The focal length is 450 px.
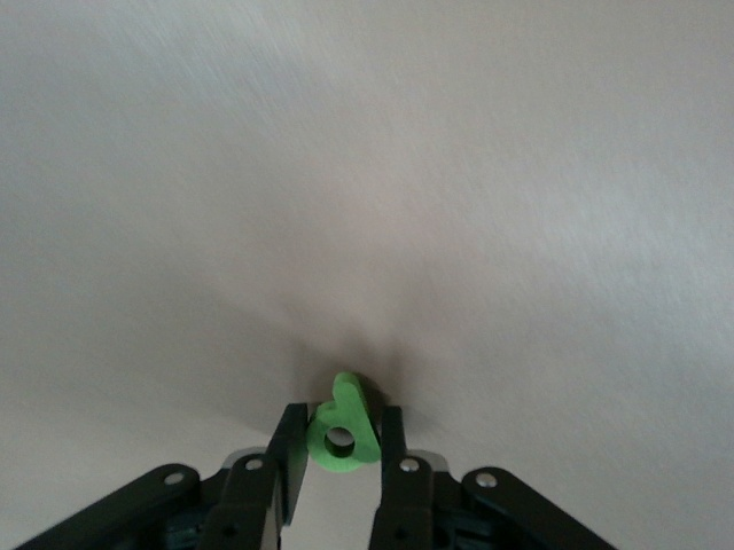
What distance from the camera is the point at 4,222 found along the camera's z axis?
0.498 ft

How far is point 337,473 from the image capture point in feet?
0.54

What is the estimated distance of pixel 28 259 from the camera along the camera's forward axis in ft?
0.51

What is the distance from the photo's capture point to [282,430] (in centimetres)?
14.1

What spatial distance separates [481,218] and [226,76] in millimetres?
91

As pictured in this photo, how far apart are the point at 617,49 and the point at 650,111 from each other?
0.068 ft

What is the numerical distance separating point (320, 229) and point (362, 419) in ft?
0.21

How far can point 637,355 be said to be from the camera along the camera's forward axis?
14.9 cm

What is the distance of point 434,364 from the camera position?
15.4 cm

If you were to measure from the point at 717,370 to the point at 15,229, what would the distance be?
24.4 centimetres

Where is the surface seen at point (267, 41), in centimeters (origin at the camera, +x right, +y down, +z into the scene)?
(-3.1, -7.2, 13.4)

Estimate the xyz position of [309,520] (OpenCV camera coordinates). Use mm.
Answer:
(-24, 94, 171)

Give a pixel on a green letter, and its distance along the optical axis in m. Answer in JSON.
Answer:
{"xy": [341, 426], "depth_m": 0.150}

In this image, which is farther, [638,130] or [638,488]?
[638,488]

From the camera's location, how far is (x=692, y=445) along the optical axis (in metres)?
0.15

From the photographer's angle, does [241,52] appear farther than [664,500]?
No

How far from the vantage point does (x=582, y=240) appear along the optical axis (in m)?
0.14
